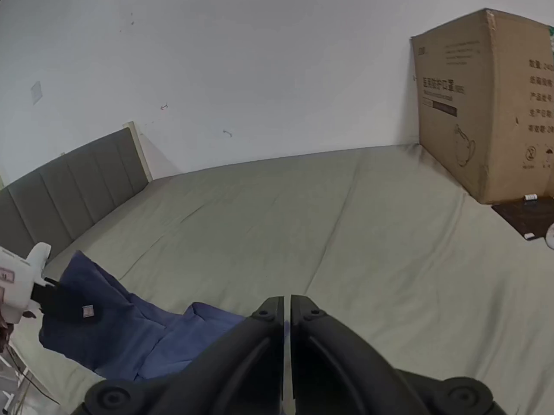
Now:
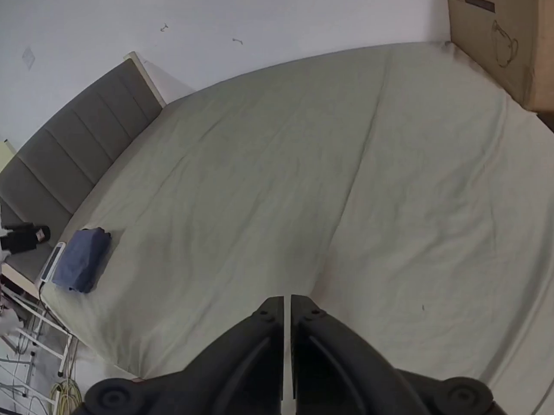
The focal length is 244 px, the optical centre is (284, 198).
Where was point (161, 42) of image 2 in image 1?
[158, 120]
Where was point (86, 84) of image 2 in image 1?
[83, 139]
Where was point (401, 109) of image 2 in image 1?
[363, 212]
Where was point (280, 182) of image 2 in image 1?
[248, 272]
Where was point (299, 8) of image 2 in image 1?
[285, 110]
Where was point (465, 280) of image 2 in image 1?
[407, 361]
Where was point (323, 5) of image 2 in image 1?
[307, 108]
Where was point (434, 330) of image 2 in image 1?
hidden
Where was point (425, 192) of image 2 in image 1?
[375, 287]
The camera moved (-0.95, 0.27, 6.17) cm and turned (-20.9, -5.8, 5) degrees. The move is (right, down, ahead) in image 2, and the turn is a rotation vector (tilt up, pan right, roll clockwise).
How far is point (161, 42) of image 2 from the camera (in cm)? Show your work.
Match in image 1: (158, 120)
Lens distortion: too large to triangulate
Estimated depth ~ 99.0 cm
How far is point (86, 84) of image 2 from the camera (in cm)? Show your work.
Match in image 1: (83, 139)
Lens distortion: too large to triangulate
Estimated depth ~ 121.8 cm
